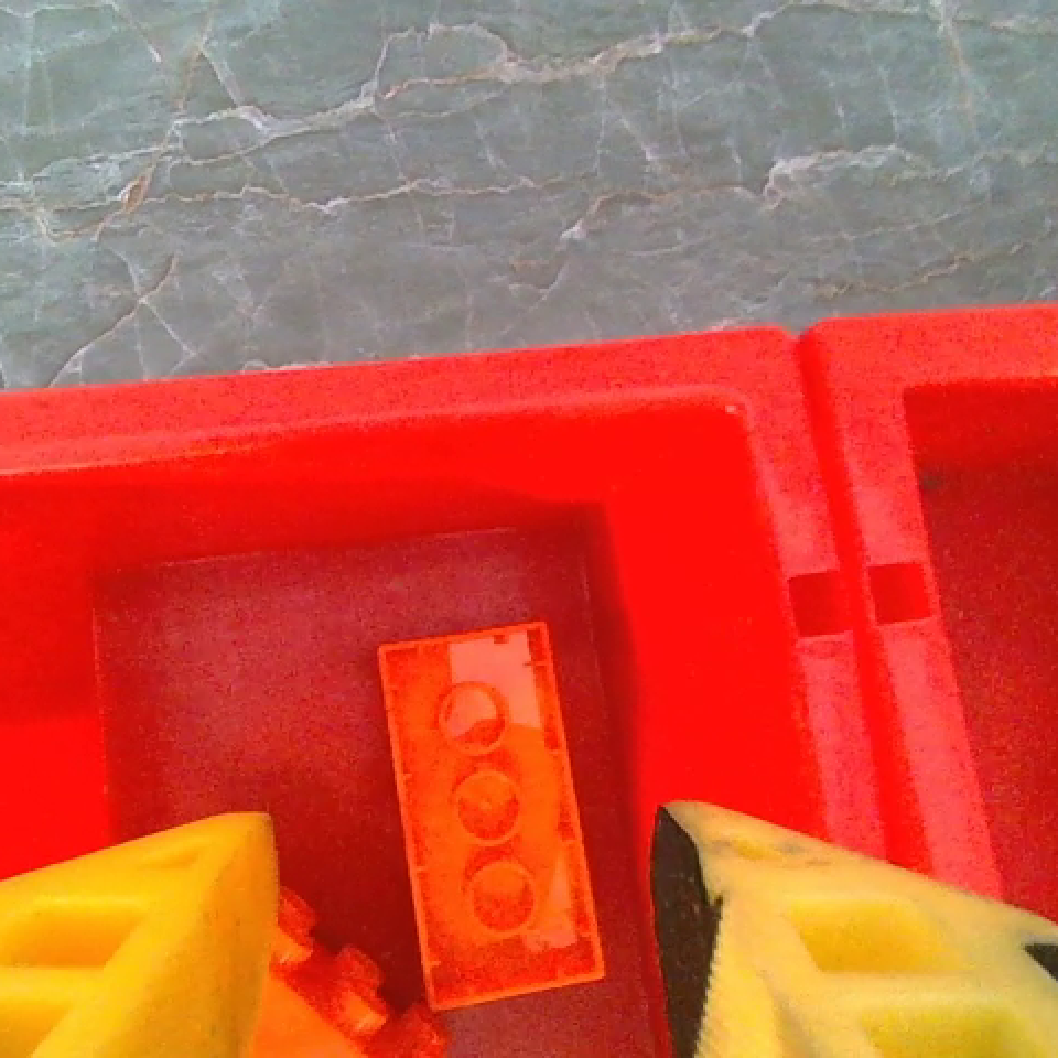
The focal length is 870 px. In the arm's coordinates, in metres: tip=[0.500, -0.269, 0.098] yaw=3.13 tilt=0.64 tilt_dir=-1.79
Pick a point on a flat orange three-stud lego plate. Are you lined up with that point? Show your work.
Flat orange three-stud lego plate: pixel (490, 812)
Where the gripper would land, going straight down: (408, 787)
Error right in the picture ≈ 0.015 m
Error up in the picture ≈ -0.005 m
Picture right, in the arm's axes = (cos(yaw), sin(yaw)) = (cos(3.13), sin(3.13)) = (-1.000, 0.012)
Picture up, in the arm's axes = (-sin(yaw), cos(yaw)) = (-0.012, -1.000)
Move = error right · picture right + error up · picture up = 0.015 · (-1.000, 0.012) + (-0.005) · (-0.012, -1.000) = (-0.015, 0.005) m
Target = tip + move = (0.500, -0.269) + (-0.015, 0.005) = (0.485, -0.264) m
Length of the move = √((-0.015)² + 0.005²) = 0.016 m
Lined up (within 0.02 m)? 0.016 < 0.02, so yes
